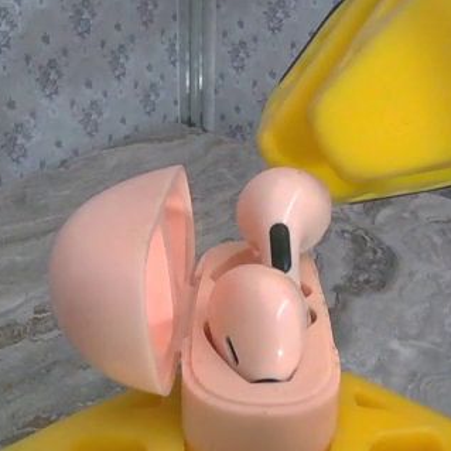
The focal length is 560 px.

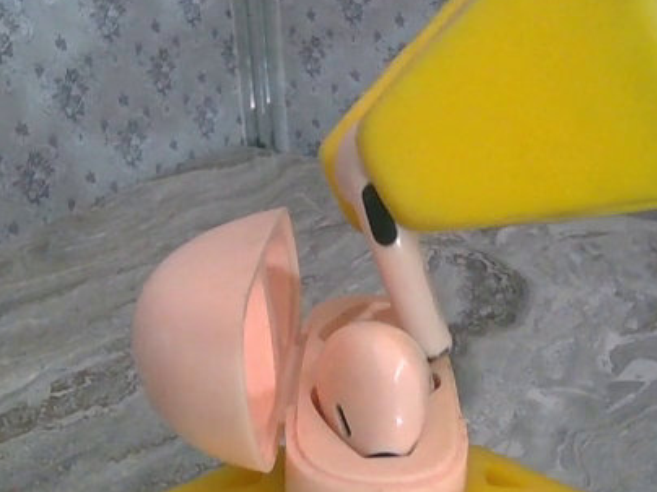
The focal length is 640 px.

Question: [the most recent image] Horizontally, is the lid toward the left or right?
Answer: Left

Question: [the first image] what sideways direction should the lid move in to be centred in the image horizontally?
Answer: Right

